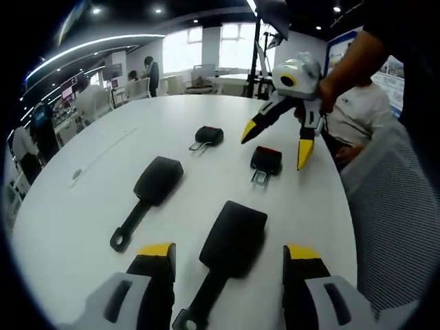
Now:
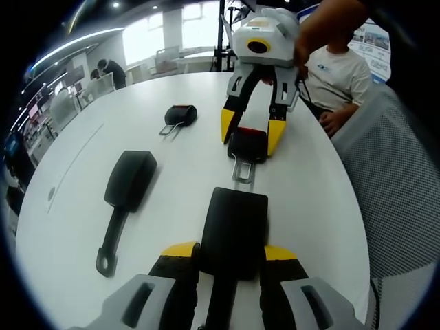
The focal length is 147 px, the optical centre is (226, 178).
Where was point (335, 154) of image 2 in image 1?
[341, 186]
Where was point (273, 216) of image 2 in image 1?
[272, 230]
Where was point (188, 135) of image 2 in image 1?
[214, 154]
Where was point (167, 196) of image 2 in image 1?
[187, 199]
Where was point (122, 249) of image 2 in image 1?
[139, 231]
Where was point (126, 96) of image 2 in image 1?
[160, 106]
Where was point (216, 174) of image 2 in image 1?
[231, 189]
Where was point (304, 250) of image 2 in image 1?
hidden
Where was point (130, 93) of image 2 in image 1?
[165, 104]
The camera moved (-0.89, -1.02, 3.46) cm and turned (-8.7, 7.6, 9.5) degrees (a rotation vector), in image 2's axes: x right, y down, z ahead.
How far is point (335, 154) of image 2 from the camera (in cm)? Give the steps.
In image 1: (341, 186)
Lens distortion: too large to triangulate
Estimated depth ≈ 21.0 cm
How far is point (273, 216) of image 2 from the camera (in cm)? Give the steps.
In image 1: (272, 230)
Lens distortion: small
With the camera's turn undone = (272, 230) rotated by (8.7, -7.6, -9.5) degrees = (256, 199)
Shift in x = 256 - 273 = -17 px
Pixels from centre = 256 - 226 = 30 px
Depth = (focal length * move right - pixels from centre * move ahead) / shift = (147 * (-0.89) - 30 * 3.46) / (-17) = (-130.83 - 103.8) / (-17) = -234.63 / (-17) = 13.8 cm
